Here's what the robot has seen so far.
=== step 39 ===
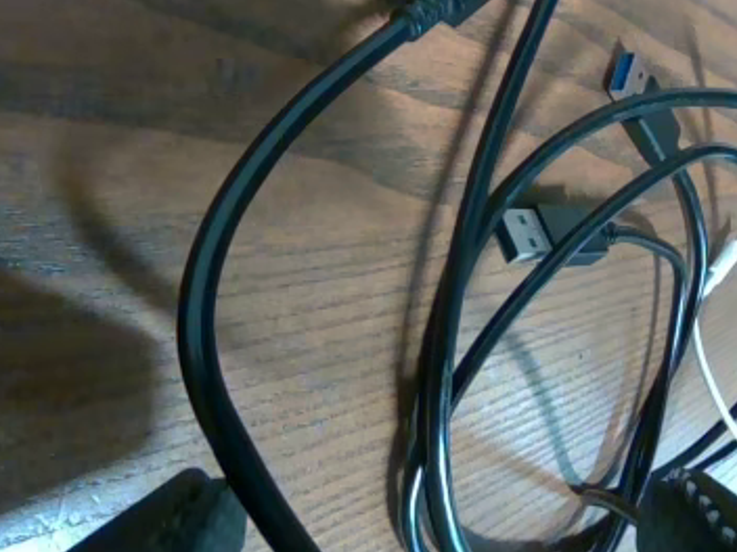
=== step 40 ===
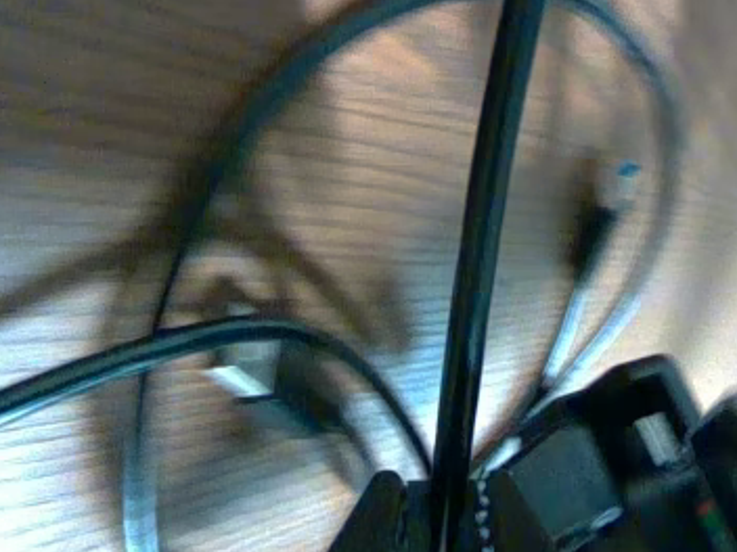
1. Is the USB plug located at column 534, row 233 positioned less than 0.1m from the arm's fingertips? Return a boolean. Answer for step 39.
true
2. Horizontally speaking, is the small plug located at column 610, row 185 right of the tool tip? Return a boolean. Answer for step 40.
true
